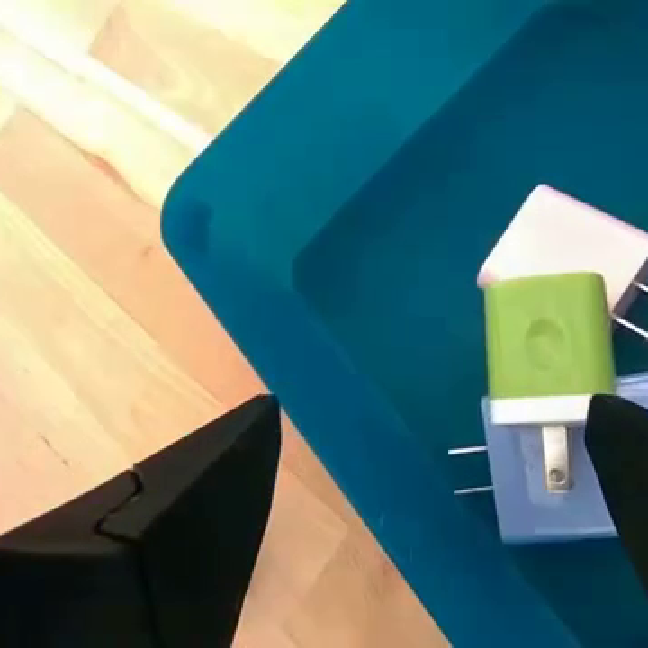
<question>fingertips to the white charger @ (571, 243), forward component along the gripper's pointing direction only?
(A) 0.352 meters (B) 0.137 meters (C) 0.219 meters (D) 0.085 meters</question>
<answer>D</answer>
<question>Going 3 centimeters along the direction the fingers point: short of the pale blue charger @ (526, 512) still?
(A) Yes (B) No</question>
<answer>A</answer>
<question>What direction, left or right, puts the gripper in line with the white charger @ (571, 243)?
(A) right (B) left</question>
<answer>A</answer>
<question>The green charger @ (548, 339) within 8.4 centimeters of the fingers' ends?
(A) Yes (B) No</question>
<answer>A</answer>
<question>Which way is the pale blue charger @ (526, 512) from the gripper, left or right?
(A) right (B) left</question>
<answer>A</answer>
